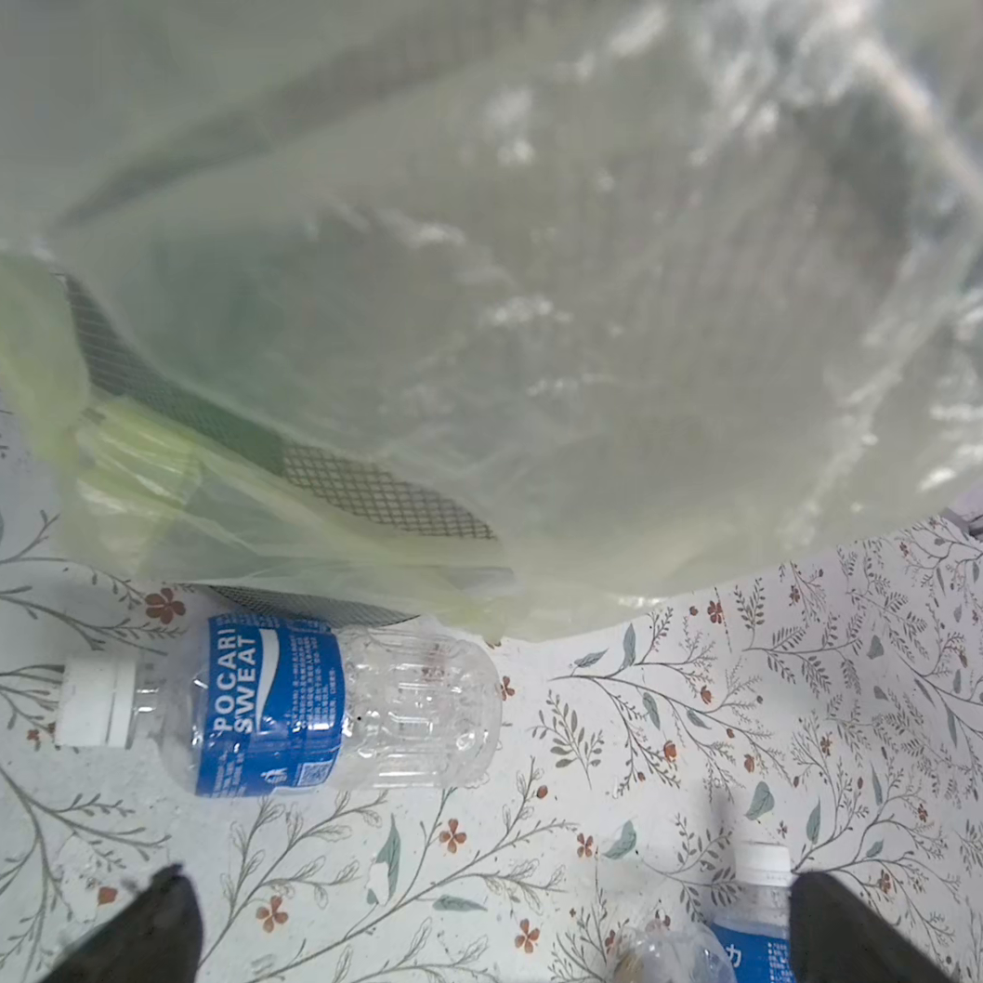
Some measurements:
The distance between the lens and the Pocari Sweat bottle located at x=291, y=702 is 21.8 cm.
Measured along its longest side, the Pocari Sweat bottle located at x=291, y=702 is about 19.2 cm.
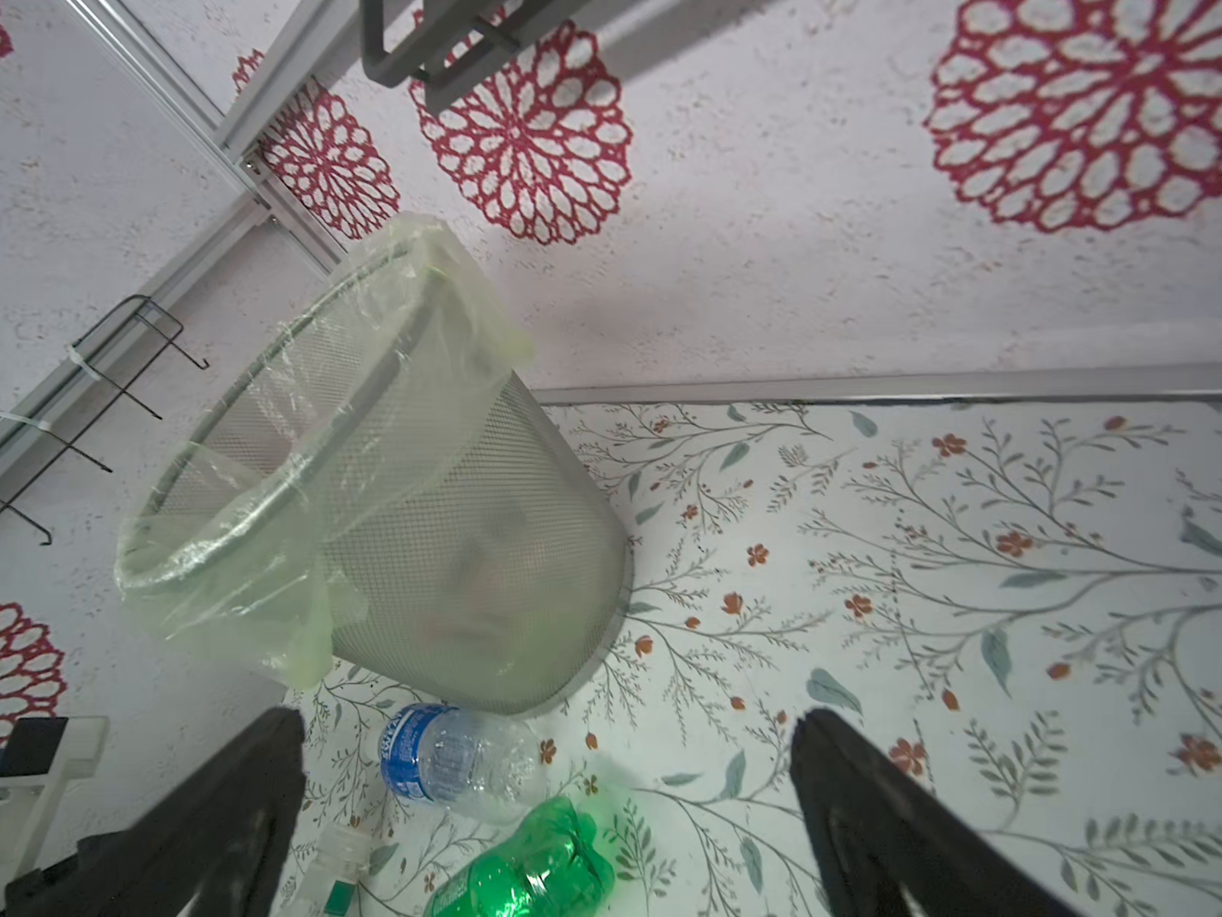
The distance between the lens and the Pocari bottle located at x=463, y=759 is 38.4 cm.
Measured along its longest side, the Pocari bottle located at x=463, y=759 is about 13.4 cm.
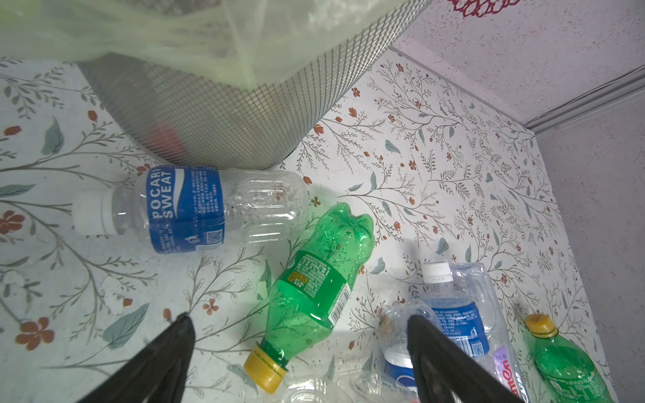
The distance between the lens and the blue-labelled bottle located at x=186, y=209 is 15.1 cm.
